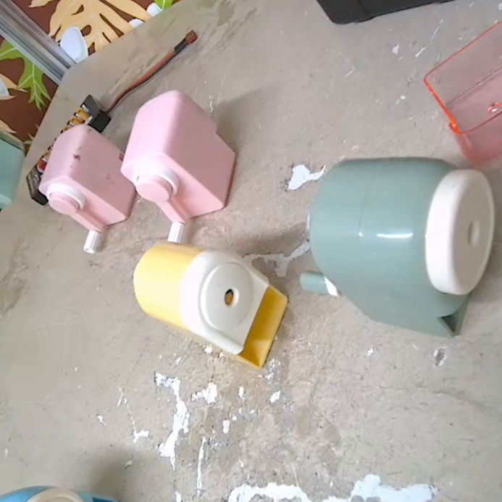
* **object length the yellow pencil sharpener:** 0.097 m
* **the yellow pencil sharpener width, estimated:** 0.047 m
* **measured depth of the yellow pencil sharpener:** 0.257 m
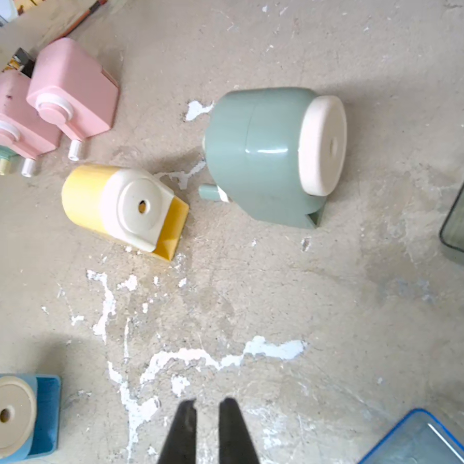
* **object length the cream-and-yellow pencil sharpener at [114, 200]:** 0.098 m
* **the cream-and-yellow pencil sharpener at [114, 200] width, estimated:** 0.046 m
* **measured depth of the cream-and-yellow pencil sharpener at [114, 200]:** 0.223 m
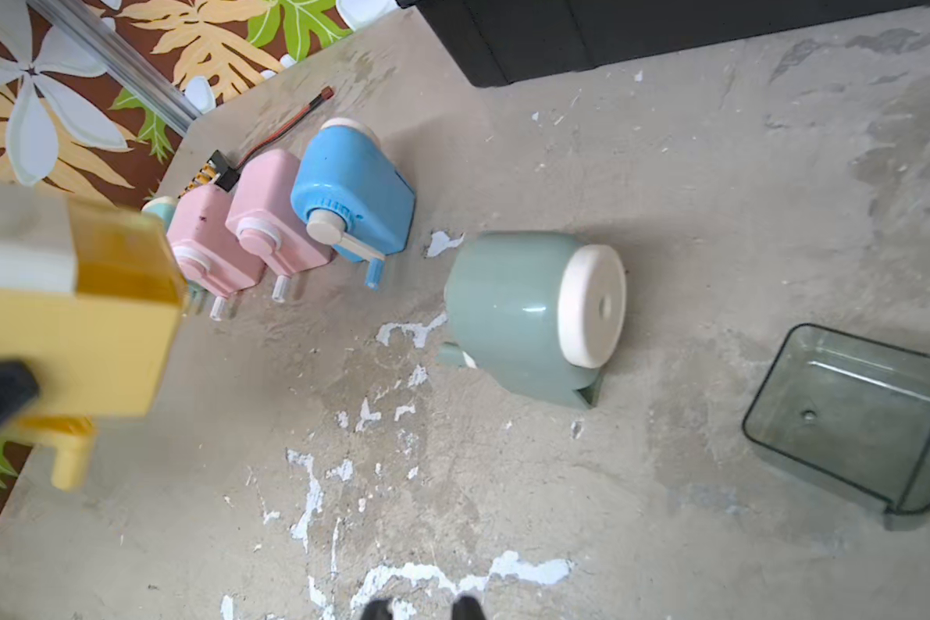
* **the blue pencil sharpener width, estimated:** 0.093 m
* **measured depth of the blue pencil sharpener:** 0.357 m
